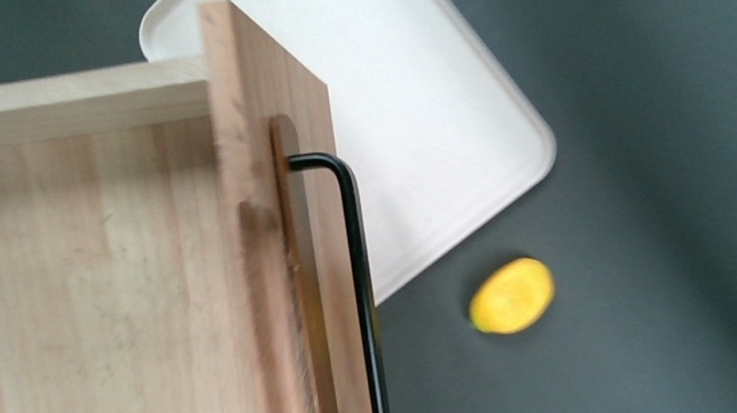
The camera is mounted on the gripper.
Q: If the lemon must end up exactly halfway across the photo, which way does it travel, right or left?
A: Left.
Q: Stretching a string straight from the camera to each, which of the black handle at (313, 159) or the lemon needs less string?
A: The black handle.
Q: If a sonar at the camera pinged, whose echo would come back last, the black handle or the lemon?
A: The lemon.
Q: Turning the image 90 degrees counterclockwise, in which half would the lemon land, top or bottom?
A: Top.
